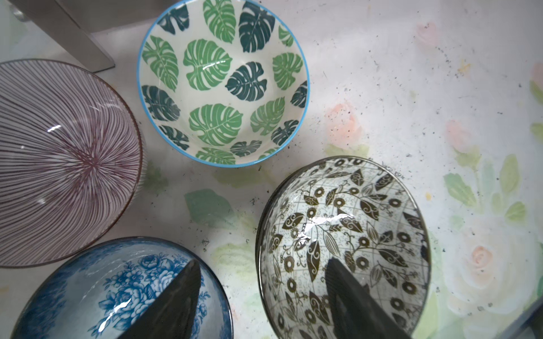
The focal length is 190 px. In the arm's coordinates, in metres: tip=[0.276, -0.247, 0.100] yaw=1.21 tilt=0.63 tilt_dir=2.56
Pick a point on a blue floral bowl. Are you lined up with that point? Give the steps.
Blue floral bowl: at (91, 299)
Going straight down, the gripper lands at: (256, 258)
Error right in the picture: about -0.113 m
Error up in the picture: about -0.033 m
Picture right, in the arm's axes = (cos(yaw), sin(yaw)) = (cos(1.21), sin(1.21)) = (0.353, 0.936)
Picture up, in the arm's axes = (-sin(yaw), cos(yaw)) = (-0.936, 0.353)
Move = error right * picture right + error up * picture up = -0.113 * (0.353, 0.936) + (-0.033) * (-0.936, 0.353) = (-0.009, -0.117) m
Target = tip + move = (0.276, -0.247) + (-0.009, -0.117) = (0.267, -0.364) m
Distance to move = sqrt((-0.009)^2 + (-0.117)^2) = 0.117 m
Lined up (within 0.02 m)? 0.117 >= 0.02, so no
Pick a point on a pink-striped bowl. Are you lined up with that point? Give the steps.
Pink-striped bowl: at (72, 163)
Going straight down, the gripper lands at: (256, 258)
Error right in the picture: about -0.141 m
Error up in the picture: about 0.060 m
Picture right, in the arm's axes = (cos(yaw), sin(yaw)) = (cos(1.21), sin(1.21)) = (0.353, 0.936)
Picture up, in the arm's axes = (-sin(yaw), cos(yaw)) = (-0.936, 0.353)
Move = error right * picture right + error up * picture up = -0.141 * (0.353, 0.936) + 0.060 * (-0.936, 0.353) = (-0.106, -0.111) m
Target = tip + move = (0.276, -0.247) + (-0.106, -0.111) = (0.170, -0.358) m
Distance to move = sqrt((-0.106)^2 + (-0.111)^2) = 0.153 m
Lined up (within 0.02 m)? 0.153 >= 0.02, so no
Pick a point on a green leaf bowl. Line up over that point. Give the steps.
Green leaf bowl: at (223, 73)
Going straight down, the gripper lands at: (256, 258)
Error right in the picture: about -0.027 m
Error up in the picture: about 0.144 m
Picture right, in the arm's axes = (cos(yaw), sin(yaw)) = (cos(1.21), sin(1.21)) = (0.353, 0.936)
Picture up, in the arm's axes = (-sin(yaw), cos(yaw)) = (-0.936, 0.353)
Move = error right * picture right + error up * picture up = -0.027 * (0.353, 0.936) + 0.144 * (-0.936, 0.353) = (-0.144, 0.026) m
Target = tip + move = (0.276, -0.247) + (-0.144, 0.026) = (0.132, -0.221) m
Distance to move = sqrt((-0.144)^2 + 0.026^2) = 0.146 m
Lined up before the move (within 0.02 m)? 0.146 >= 0.02, so no
